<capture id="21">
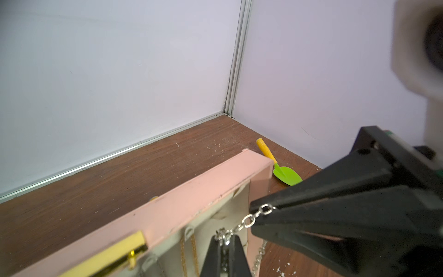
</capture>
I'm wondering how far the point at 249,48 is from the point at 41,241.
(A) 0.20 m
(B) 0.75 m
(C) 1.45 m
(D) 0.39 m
(B) 0.75 m
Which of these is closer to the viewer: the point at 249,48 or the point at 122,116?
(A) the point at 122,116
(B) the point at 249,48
(A) the point at 122,116
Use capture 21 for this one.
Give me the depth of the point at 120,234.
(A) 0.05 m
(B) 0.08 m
(B) 0.08 m
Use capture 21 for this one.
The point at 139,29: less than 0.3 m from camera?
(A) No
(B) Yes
(A) No
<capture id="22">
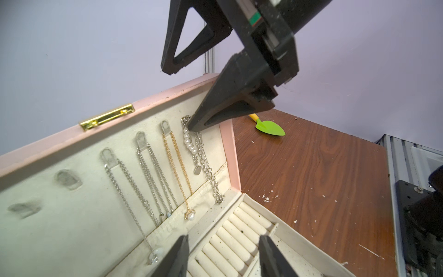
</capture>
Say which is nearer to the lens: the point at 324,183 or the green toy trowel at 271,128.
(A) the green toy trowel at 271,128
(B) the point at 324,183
(B) the point at 324,183
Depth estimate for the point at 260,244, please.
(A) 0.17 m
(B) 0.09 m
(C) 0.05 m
(B) 0.09 m
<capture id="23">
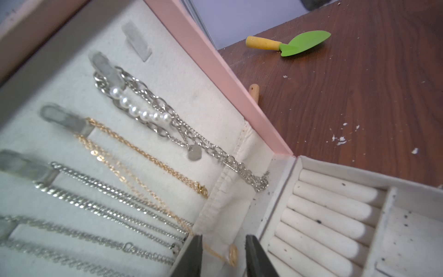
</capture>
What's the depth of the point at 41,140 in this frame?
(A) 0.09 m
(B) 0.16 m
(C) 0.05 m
(A) 0.09 m
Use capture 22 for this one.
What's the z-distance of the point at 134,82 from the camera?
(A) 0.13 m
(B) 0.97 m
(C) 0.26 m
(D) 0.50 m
(D) 0.50 m
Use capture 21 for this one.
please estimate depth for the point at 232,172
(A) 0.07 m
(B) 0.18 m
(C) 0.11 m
(C) 0.11 m
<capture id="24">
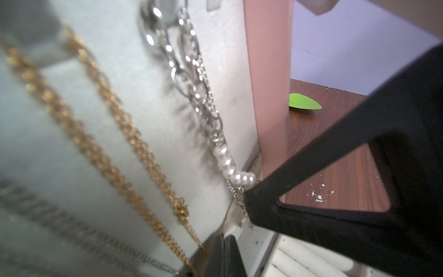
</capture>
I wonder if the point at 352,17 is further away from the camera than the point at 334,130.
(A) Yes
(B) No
(A) Yes
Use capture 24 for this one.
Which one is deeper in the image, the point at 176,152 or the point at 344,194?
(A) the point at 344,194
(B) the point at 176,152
(A) the point at 344,194
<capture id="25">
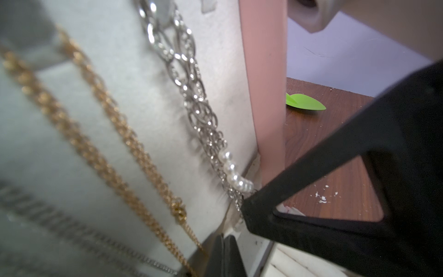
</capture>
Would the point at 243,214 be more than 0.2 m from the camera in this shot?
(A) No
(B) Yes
(A) No
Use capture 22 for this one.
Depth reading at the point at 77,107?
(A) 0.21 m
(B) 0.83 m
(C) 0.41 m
(C) 0.41 m
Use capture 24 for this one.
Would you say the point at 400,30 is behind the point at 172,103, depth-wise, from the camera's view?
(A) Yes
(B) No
(A) Yes
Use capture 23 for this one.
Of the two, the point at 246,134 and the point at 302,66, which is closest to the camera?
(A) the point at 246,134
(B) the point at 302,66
(A) the point at 246,134
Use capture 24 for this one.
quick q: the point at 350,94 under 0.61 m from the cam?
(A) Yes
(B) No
(A) Yes
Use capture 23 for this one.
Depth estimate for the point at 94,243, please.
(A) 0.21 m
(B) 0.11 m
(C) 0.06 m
(B) 0.11 m
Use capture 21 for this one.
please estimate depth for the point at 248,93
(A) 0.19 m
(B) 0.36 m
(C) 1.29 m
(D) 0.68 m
(D) 0.68 m
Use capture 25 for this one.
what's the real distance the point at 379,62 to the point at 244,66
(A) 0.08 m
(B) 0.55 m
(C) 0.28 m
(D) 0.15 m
(B) 0.55 m
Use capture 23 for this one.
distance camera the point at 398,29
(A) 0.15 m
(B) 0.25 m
(B) 0.25 m
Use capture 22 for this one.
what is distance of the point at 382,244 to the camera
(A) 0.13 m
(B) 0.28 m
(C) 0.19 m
(B) 0.28 m
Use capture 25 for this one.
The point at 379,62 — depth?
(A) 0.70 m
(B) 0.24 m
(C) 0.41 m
(C) 0.41 m
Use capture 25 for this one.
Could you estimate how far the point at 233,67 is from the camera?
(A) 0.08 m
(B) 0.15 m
(A) 0.08 m
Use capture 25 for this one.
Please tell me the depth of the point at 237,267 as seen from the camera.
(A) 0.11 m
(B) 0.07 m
(B) 0.07 m
